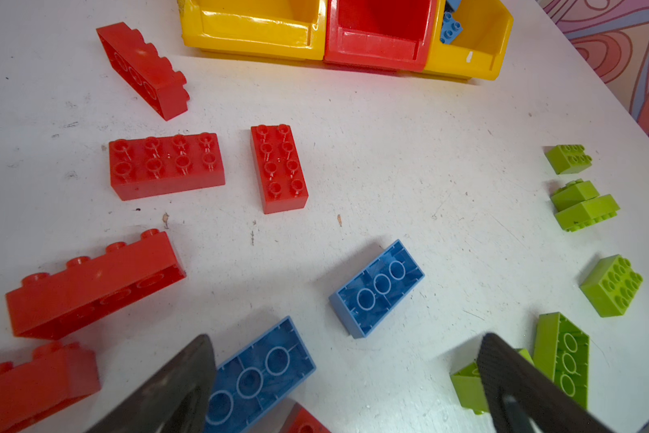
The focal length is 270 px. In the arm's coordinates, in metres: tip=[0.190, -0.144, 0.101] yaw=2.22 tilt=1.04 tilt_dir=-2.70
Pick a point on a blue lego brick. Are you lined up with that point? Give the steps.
Blue lego brick: at (258, 377)
Where the gripper would land if lowered straight down: (298, 361)
Gap right in the image ≈ -0.020 m
Gap up in the image ≈ -0.007 m
Image right, in the arm's axes = (cos(yaw), sin(yaw)) = (cos(2.22), sin(2.22)) = (-0.605, 0.797)
Image up, in the arm's axes = (-sin(yaw), cos(yaw)) = (-0.797, -0.605)
Move = gap right · image right + gap up · image up = -0.020 · (-0.605, 0.797) + (-0.007) · (-0.797, -0.605) = (0.018, -0.012) m
New position = tip + move = (0.190, -0.144) + (0.018, -0.012) = (0.208, -0.156) m
Distance to move = √(0.018² + (-0.012)²) = 0.022 m
Lined up (within 0.02 m)? 0.022 ≥ 0.02, so no
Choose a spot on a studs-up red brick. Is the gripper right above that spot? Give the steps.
Studs-up red brick: at (166, 165)
Where the gripper would land if lowered straight down: (298, 361)
Gap right in the image ≈ -0.097 m
Gap up in the image ≈ 0.105 m
Image right, in the arm's axes = (cos(yaw), sin(yaw)) = (cos(2.22), sin(2.22)) = (-0.605, 0.797)
Image up, in the arm's axes = (-sin(yaw), cos(yaw)) = (-0.797, -0.605)
Move = gap right · image right + gap up · image up = -0.097 · (-0.605, 0.797) + 0.105 · (-0.797, -0.605) = (-0.025, -0.141) m
New position = tip + move = (0.190, -0.144) + (-0.025, -0.141) = (0.165, -0.285) m
Distance to move = √((-0.025)² + (-0.141)²) = 0.143 m
Lined up (within 0.02 m)? 0.143 ≥ 0.02, so no
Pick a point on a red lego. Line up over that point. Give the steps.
Red lego: at (57, 302)
Where the gripper would land if lowered straight down: (298, 361)
Gap right in the image ≈ -0.115 m
Gap up in the image ≈ 0.021 m
Image right, in the arm's axes = (cos(yaw), sin(yaw)) = (cos(2.22), sin(2.22)) = (-0.605, 0.797)
Image up, in the arm's axes = (-sin(yaw), cos(yaw)) = (-0.797, -0.605)
Move = gap right · image right + gap up · image up = -0.115 · (-0.605, 0.797) + 0.021 · (-0.797, -0.605) = (0.053, -0.104) m
New position = tip + move = (0.190, -0.144) + (0.053, -0.104) = (0.243, -0.248) m
Distance to move = √(0.053² + (-0.104)²) = 0.117 m
Lined up to begin with (within 0.02 m)? 0.117 ≥ 0.02, so no
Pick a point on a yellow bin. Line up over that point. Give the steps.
Yellow bin: at (252, 2)
Where the gripper would land if lowered straight down: (298, 361)
Gap right in the image ≈ -0.078 m
Gap up in the image ≈ 0.329 m
Image right, in the arm's axes = (cos(yaw), sin(yaw)) = (cos(2.22), sin(2.22)) = (-0.605, 0.797)
Image up, in the arm's axes = (-sin(yaw), cos(yaw)) = (-0.797, -0.605)
Move = gap right · image right + gap up · image up = -0.078 · (-0.605, 0.797) + 0.329 · (-0.797, -0.605) = (-0.215, -0.261) m
New position = tip + move = (0.190, -0.144) + (-0.215, -0.261) = (-0.025, -0.405) m
Distance to move = √((-0.215)² + (-0.261)²) = 0.338 m
Lined up to begin with (within 0.02 m)? 0.338 ≥ 0.02, so no
